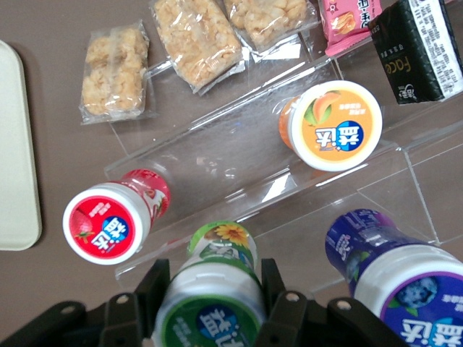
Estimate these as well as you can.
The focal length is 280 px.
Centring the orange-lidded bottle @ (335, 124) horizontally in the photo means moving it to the left.
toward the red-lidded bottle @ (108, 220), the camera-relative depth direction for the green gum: farther
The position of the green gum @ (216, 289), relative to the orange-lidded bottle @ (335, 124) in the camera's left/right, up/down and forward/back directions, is 2.6 in to the left, 3.0 in down and 1.9 in back.
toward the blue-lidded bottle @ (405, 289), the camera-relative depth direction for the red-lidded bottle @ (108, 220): closer
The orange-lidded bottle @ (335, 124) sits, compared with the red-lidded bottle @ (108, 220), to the right in the photo.
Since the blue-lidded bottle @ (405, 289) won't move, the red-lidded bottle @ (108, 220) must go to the right in the image to meet it.
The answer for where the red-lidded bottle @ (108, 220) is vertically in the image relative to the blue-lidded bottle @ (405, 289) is up.
